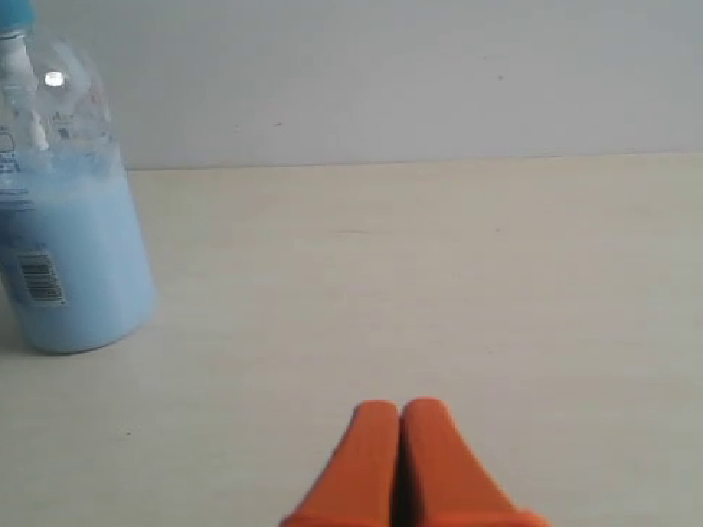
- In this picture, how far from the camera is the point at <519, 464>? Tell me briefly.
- Somewhere near 14.2 inches.
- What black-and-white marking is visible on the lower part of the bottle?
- A striped barcode
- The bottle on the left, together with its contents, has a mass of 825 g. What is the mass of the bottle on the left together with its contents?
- The bottle and its contents have a mass of 825 g.
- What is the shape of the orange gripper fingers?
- The orange gripper fingers taper towards narrow, rounded tips.
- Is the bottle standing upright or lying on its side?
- The bottle is standing upright.
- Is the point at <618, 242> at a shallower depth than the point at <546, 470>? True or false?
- false
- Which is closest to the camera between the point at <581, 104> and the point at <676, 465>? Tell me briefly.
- The point at <676, 465> is nearer the lens.
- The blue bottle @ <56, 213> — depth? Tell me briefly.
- Approximately 16.6 inches.
